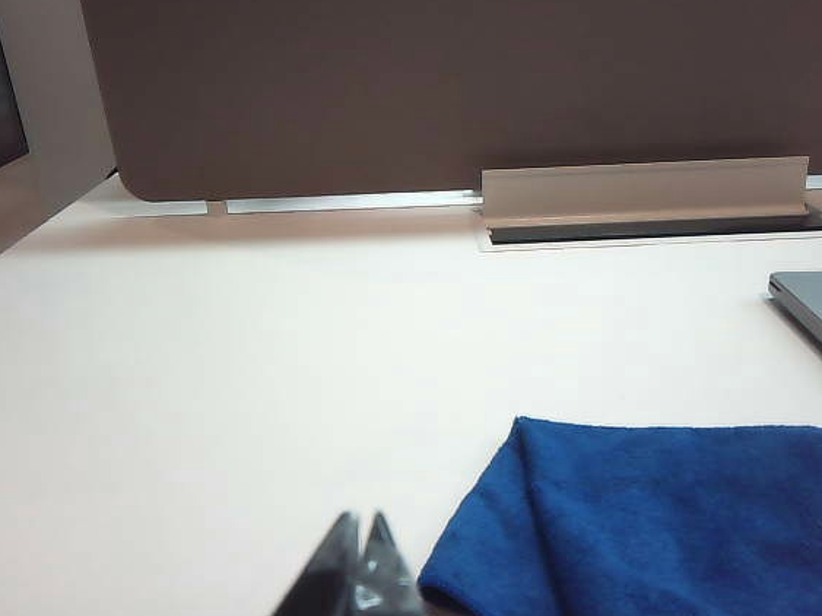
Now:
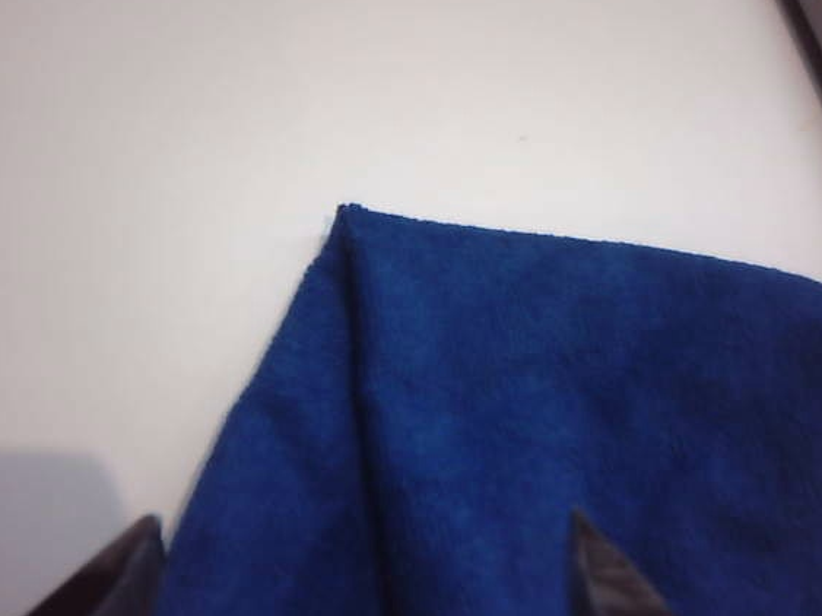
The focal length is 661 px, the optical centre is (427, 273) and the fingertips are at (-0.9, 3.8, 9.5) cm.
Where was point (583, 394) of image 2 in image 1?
[668, 496]
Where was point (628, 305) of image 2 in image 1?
[691, 452]
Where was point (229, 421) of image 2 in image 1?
[462, 501]
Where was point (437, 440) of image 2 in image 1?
[576, 507]
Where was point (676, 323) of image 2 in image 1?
[722, 457]
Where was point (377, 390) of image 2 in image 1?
[539, 484]
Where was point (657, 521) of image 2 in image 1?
[723, 551]
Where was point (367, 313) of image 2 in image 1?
[532, 454]
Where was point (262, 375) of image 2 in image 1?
[477, 482]
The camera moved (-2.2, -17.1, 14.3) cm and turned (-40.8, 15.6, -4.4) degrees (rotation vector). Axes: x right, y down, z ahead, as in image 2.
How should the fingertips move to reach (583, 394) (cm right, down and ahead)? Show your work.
Same point in image 1: (668, 496)
Lens distortion: small
With the camera's turn undone = (668, 496) rotated by (40.8, -15.6, 4.4) degrees = (475, 13)
Disparity in y = 13 − 394 = -381 px
Pixels from centre = 13 − 273 = -260 px
Depth = (focal length × move down − pixels from centre × move ahead) ÷ disparity = (661 × (-17.1) − (-260) × 14.3) ÷ (-381) = (-11303.1 − (-3718)) ÷ (-381) = -7585.1 ÷ (-381) = 19.9 cm
Right of the camera = (x − centre x) × depth ÷ focal length = (583 − 427) × 19.9 ÷ 661 = 4.7 cm
Down from the camera = (y − centre y) × depth ÷ focal length = (394 − 273) × 19.9 ÷ 661 = 3.6 cm
Offset = (right, down, depth) − fingertips = (4.7, 3.6, 19.9) − (-0.9, 3.8, 9.5) = (5.6, -0.2, 10.4) cm
Would closing now pinch that exact spot? no
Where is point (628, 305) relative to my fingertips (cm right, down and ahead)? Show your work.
Same point in image 1: (691, 452)
Lens distortion: small
With the camera's turn undone = (691, 452) rotated by (40.8, -15.6, 4.4) degrees = (506, -29)
Disparity in y = -29 − 305 = -334 px
Pixels from centre = -29 − 273 = -302 px
Depth = (focal length × move down − pixels from centre × move ahead) ÷ disparity = (661 × (-17.1) − (-302) × 14.3) ÷ (-334) = (-11303.1 − (-4318.6)) ÷ (-334) = -6984.5 ÷ (-334) = 20.9 cm
Right of the camera = (x − centre x) × depth ÷ focal length = (628 − 427) × 20.9 ÷ 661 = 6.4 cm
Down from the camera = (y − centre y) × depth ÷ focal length = (305 − 273) × 20.9 ÷ 661 = 1.0 cm
Offset = (right, down, depth) − fingertips = (6.4, 1.0, 20.9) − (-0.9, 3.8, 9.5) = (7.3, -2.8, 11.4) cm
Would closing now pinch that exact spot? no
